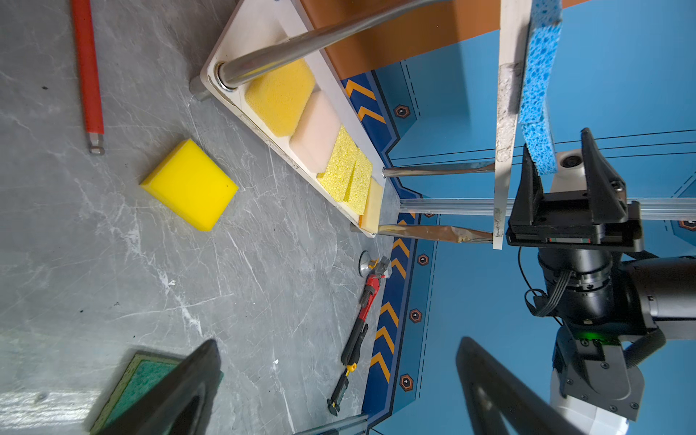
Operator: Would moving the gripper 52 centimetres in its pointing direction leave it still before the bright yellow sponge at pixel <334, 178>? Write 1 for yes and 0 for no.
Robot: 0
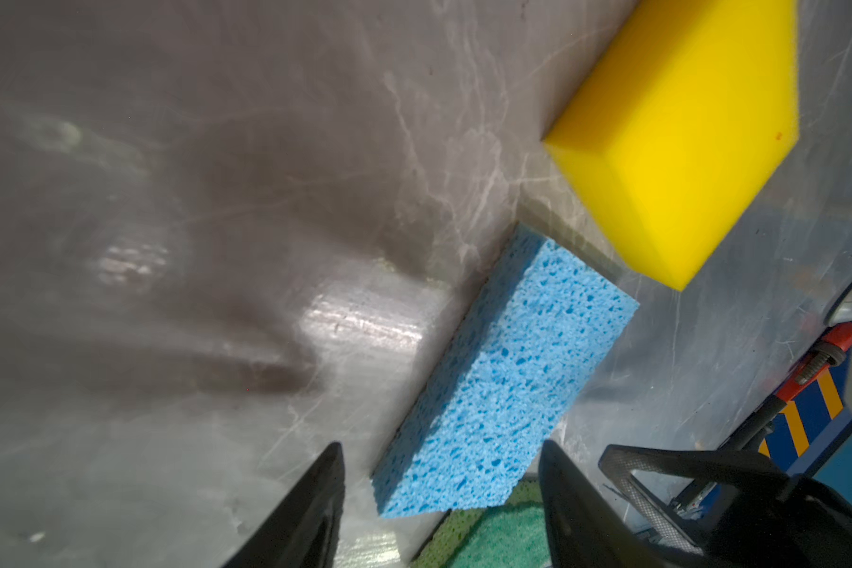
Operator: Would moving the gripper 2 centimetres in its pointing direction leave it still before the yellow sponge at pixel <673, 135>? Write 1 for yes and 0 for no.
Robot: 1
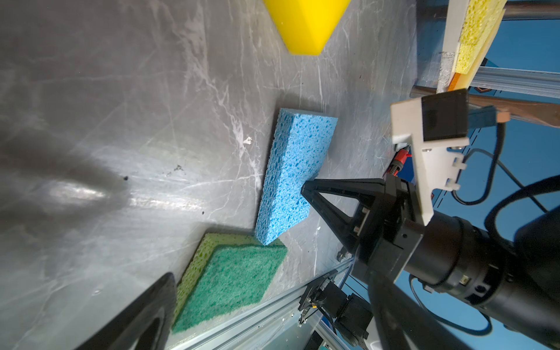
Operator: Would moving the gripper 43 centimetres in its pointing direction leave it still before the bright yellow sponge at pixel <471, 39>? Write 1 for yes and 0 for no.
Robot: 0
